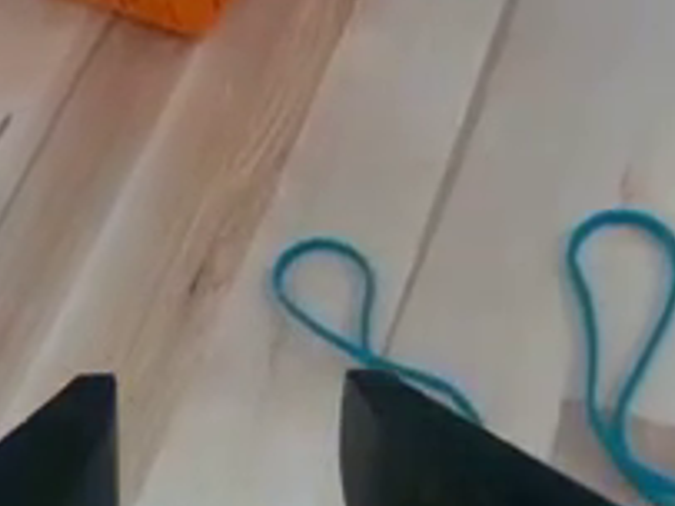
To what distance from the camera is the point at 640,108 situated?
30.8 cm

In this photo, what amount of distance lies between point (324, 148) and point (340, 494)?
0.338ft

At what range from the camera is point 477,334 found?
0.904 feet

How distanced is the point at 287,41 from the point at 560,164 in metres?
0.09

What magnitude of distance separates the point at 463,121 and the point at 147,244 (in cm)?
9.5

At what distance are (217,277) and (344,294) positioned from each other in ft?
0.11

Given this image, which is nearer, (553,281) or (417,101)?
(553,281)

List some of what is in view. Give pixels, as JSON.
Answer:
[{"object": "teal bands", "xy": [623, 387]}]

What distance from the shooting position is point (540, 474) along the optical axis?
0.09 meters

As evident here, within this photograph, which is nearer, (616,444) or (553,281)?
(616,444)

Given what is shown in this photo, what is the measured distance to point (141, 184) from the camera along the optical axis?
31.3 centimetres

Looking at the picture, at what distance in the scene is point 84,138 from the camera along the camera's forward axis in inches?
12.81

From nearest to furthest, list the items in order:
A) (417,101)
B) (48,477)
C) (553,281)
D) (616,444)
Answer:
(48,477) → (616,444) → (553,281) → (417,101)

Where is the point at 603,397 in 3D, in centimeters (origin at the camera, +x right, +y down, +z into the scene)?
(6.0, 3.3, 26.4)

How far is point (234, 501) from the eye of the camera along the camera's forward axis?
25.8 cm

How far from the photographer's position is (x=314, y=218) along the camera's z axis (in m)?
0.30

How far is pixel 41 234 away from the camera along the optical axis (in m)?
0.31

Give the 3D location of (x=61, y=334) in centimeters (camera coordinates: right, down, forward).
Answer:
(-7.6, 2.2, 28.8)
